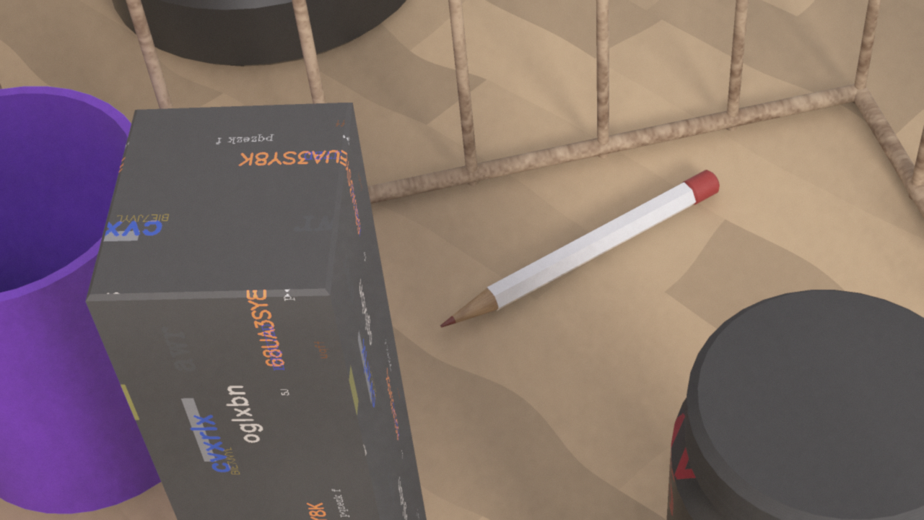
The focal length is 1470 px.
Seen from the camera, which is farther off, the spot at 268,200 or the pencil @ 589,246? Answer: The pencil @ 589,246.
Tell me the distance between the spot at 143,455 and the pencil @ 589,246. [m] Answer: Around 0.157 metres.
Between the spot at 246,102 and the spot at 35,453, which is at greater depth? Answer: The spot at 246,102.
I want to know how far the spot at 268,200 is from the spot at 35,453. [m] Answer: Around 0.198 metres.
